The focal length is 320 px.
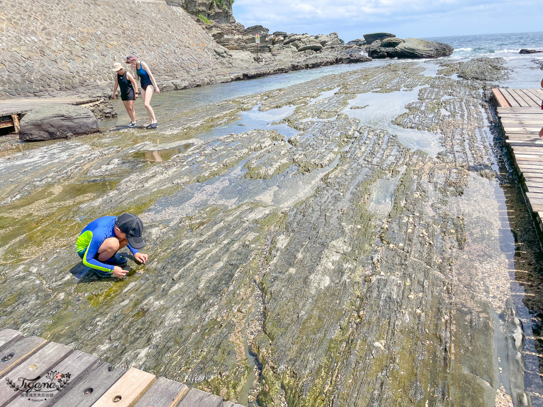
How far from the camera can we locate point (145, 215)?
5492 mm

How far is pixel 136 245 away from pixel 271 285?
1.67m

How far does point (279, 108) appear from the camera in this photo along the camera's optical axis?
13.0 m

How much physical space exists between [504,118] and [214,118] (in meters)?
8.96

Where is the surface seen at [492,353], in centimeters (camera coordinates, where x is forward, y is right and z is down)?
(291, 202, 137)

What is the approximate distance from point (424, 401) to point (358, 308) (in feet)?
3.42

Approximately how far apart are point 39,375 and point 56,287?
197cm

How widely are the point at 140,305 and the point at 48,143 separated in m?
8.21

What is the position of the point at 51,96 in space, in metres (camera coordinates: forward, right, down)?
(14.97, -10.36, -5.05)

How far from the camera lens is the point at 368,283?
3.77m

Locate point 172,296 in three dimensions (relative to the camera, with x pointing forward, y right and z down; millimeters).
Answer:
(3723, -1160, 1084)

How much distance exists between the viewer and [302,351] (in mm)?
3018

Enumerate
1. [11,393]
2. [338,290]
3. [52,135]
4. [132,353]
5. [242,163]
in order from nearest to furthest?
[11,393], [132,353], [338,290], [242,163], [52,135]

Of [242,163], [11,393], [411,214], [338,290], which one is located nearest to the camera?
[11,393]

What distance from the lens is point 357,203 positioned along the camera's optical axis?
5.57 meters

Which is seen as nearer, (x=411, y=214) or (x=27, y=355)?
(x=27, y=355)

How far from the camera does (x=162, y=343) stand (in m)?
3.16

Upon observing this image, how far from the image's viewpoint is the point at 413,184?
614cm

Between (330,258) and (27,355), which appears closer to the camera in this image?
(27,355)

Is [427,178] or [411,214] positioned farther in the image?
[427,178]

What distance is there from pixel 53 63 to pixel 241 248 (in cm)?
1837

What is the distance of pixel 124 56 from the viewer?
20922 millimetres

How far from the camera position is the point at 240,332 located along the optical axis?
3.25 meters
